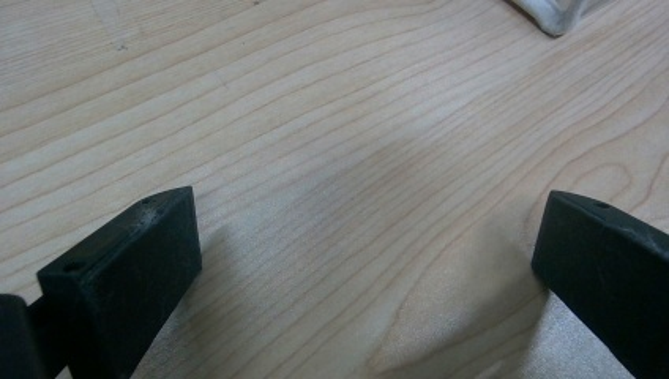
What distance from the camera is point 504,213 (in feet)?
0.35

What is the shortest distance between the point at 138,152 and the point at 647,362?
0.14 m

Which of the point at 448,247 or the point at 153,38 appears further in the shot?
the point at 153,38

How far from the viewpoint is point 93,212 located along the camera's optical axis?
0.350ft

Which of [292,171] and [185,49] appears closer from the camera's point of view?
[292,171]

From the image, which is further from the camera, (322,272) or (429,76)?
(429,76)

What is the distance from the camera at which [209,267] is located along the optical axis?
0.10 metres

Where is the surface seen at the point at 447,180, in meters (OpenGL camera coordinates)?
(0.037, 0.003, -0.112)

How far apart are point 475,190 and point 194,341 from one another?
0.10 meters

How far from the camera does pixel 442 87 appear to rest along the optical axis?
0.13 meters

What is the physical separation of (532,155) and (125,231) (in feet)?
0.39

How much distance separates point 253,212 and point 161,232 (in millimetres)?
37

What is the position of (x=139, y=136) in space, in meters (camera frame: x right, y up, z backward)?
(-0.067, 0.018, -0.118)

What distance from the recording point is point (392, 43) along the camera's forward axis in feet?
0.45

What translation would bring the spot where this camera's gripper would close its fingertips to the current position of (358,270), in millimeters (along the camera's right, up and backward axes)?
(-2, -16, 13)

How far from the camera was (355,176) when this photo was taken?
11.3 centimetres

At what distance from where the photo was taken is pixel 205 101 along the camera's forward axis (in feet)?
0.41

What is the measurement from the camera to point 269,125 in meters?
0.12

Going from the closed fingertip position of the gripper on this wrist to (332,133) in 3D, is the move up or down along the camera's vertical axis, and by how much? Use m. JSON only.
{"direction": "up", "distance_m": 0.027}

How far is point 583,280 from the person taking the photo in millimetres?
73

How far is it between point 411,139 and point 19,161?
132 mm

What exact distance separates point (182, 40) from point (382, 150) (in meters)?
0.09

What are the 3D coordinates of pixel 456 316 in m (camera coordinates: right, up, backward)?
(0.034, -0.035, -0.095)

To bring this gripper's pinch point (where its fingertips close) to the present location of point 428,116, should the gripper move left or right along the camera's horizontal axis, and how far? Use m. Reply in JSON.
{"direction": "right", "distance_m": 0.024}

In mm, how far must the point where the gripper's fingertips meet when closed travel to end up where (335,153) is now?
22
